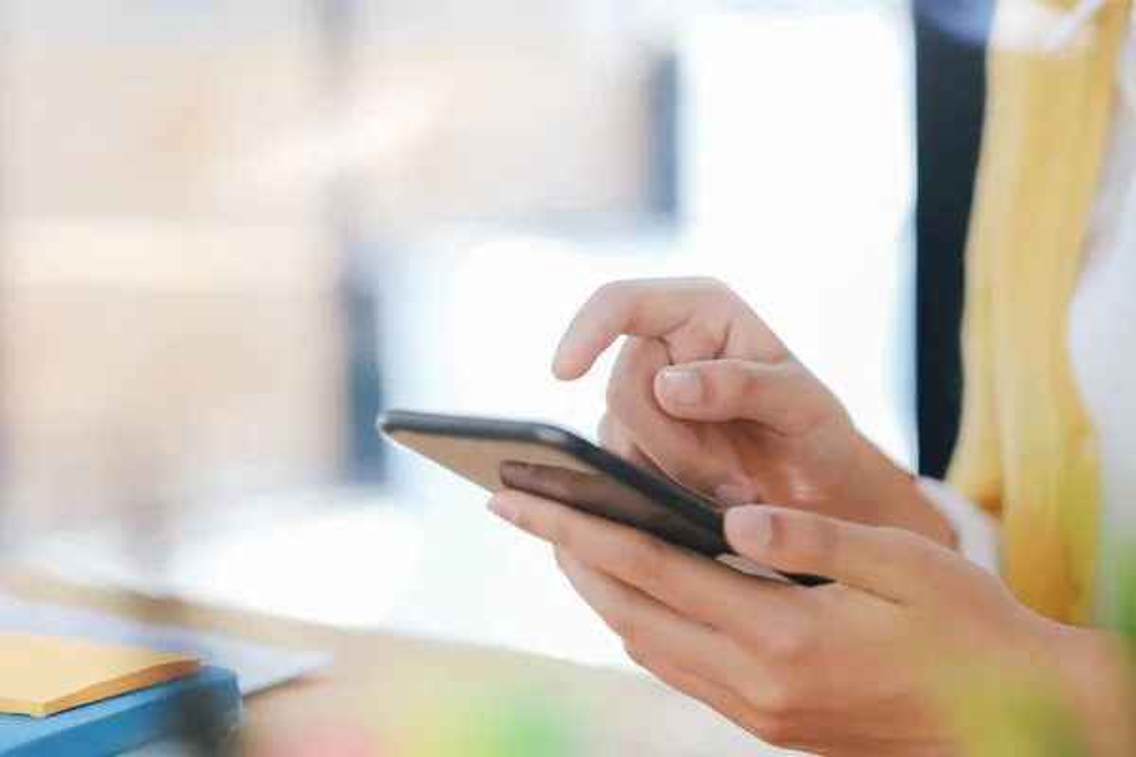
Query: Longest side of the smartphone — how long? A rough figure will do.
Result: 14 cm
